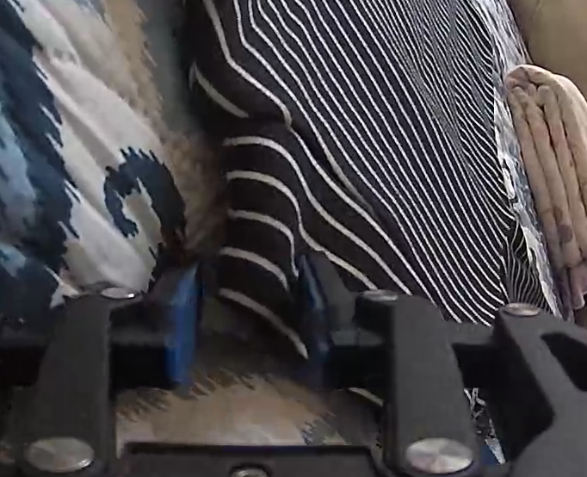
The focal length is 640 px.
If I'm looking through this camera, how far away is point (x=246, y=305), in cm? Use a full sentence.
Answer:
From where the picture was taken, point (x=246, y=305) is about 14.6 cm away.
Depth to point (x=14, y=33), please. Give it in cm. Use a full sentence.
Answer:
The camera sees point (x=14, y=33) at a depth of 11.1 cm.
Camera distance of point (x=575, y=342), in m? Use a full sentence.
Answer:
In camera coordinates, point (x=575, y=342) has a depth of 0.087 m.
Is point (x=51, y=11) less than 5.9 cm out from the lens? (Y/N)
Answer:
N
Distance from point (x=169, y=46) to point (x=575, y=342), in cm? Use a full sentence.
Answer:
The distance of point (x=575, y=342) from point (x=169, y=46) is about 11.9 cm.
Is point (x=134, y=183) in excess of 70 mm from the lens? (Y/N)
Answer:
Y
